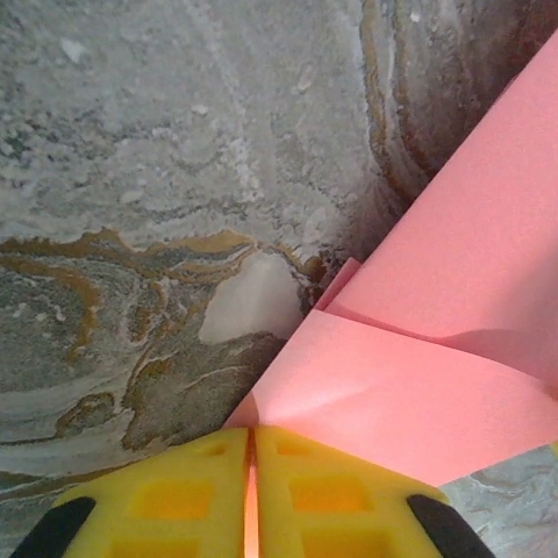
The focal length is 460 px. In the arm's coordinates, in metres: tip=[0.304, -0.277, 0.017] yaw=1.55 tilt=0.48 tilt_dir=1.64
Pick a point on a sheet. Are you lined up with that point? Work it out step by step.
Sheet: pixel (422, 395)
Where the gripper would land: (245, 447)
Gap right in the picture ~ 0.041 m
Gap up in the picture ~ 0.003 m
Picture right, in the arm's axes = (cos(yaw), sin(yaw)) = (cos(1.55), sin(1.55)) = (0.021, 1.000)
Picture up, in the arm's axes = (-sin(yaw), cos(yaw)) = (-1.000, 0.021)
Move = gap right * picture right + gap up * picture up = 0.041 * (0.021, 1.000) + 0.003 * (-1.000, 0.021) = (-0.002, 0.041) m
Target = tip + move = (0.304, -0.277) + (-0.002, 0.041) = (0.302, -0.236) m
Distance to move = sqrt((-0.002)**2 + 0.041**2) = 0.041 m
Lined up (within 0.02 m)? 0.041 >= 0.02, so no
